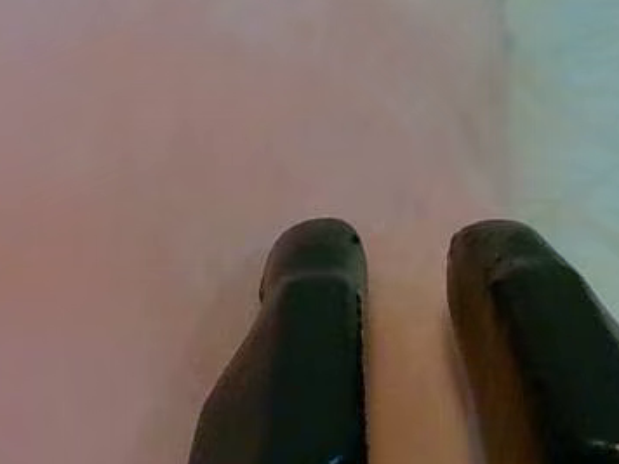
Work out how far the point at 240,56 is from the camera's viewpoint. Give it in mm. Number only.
164

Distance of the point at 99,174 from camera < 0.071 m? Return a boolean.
False

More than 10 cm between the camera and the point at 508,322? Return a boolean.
False

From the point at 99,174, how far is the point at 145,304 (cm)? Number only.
3.3

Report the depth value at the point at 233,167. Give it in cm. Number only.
13.7

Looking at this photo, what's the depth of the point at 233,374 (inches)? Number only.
2.8

